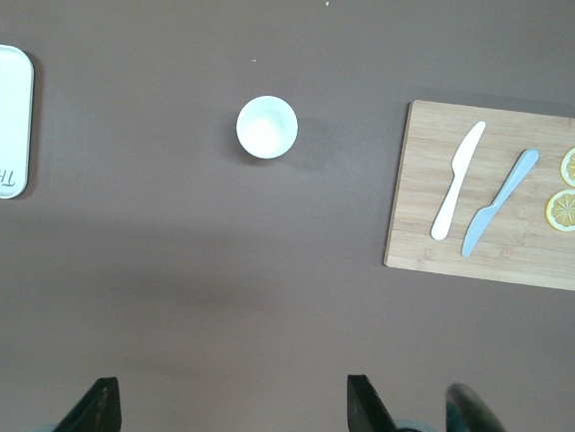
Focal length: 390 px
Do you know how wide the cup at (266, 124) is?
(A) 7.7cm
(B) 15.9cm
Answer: (A) 7.7cm
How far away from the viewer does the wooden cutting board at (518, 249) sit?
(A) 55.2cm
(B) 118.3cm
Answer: (A) 55.2cm
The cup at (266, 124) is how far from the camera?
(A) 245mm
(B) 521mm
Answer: (B) 521mm
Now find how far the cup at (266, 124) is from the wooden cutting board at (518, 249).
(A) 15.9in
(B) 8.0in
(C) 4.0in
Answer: (A) 15.9in
